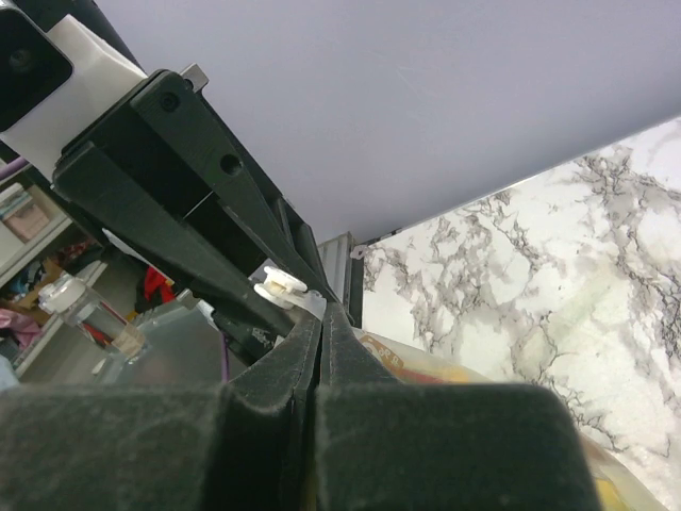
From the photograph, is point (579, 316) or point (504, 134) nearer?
point (579, 316)

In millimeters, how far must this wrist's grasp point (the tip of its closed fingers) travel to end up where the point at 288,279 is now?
24

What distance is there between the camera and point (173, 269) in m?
0.168

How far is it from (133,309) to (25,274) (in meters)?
0.565

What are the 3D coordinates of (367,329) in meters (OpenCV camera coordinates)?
(0.032, 0.093, 0.546)

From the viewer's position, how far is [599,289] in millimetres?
413

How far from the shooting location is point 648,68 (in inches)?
21.75

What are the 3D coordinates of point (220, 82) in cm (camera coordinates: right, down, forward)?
(-17.8, -25.4, 60.3)

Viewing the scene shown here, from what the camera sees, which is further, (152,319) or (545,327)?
(152,319)

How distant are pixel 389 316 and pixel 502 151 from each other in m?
0.314

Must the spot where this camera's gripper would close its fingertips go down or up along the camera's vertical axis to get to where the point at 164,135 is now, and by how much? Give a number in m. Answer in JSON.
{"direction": "up", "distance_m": 0.066}

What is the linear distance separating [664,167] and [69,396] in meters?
0.613

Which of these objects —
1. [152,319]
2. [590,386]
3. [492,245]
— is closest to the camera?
[590,386]

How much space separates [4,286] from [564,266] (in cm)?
230.8

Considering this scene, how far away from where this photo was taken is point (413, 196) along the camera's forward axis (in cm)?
69.2

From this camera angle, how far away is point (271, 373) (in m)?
0.085

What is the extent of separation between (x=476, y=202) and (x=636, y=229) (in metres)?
0.223

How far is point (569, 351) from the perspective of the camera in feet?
1.251

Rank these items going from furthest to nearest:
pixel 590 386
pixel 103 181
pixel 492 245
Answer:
pixel 492 245 > pixel 590 386 > pixel 103 181

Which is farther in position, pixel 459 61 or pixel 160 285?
pixel 160 285

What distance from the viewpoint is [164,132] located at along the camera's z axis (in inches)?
6.17

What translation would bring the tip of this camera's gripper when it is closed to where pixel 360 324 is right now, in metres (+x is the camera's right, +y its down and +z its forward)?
(0.029, 0.069, 0.412)

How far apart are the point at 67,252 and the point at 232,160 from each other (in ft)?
8.878

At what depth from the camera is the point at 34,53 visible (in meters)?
0.141

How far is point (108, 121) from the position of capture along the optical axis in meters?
0.156

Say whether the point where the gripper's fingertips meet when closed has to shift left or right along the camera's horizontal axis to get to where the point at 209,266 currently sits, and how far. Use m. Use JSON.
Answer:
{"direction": "left", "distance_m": 0.046}

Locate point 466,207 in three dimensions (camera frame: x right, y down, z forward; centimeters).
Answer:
(18.6, -7.6, 62.9)
